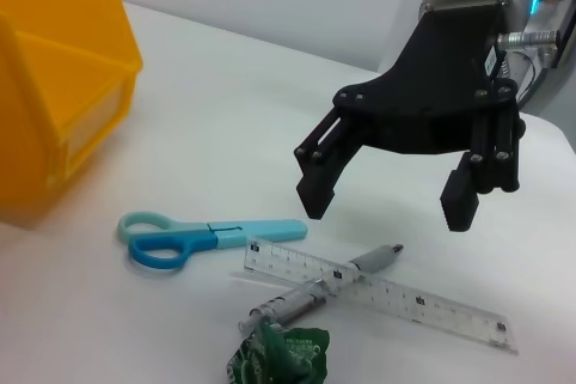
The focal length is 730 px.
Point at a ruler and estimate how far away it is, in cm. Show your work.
Pixel: (362, 290)
Endpoints: (246, 250), (512, 336)
Span in pixels = sqrt((512 - 246)^2 + (336 - 250)^2) = 280 px
True span ≈ 16.0 cm
Depth = focal length * true span / span in pixels = 730 * 16.0 / 280 = 41.7 cm
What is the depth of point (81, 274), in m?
0.38
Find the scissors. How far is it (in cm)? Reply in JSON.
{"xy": [182, 237], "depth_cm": 41.8}
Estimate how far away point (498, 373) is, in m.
0.39
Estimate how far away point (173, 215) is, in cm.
45.4
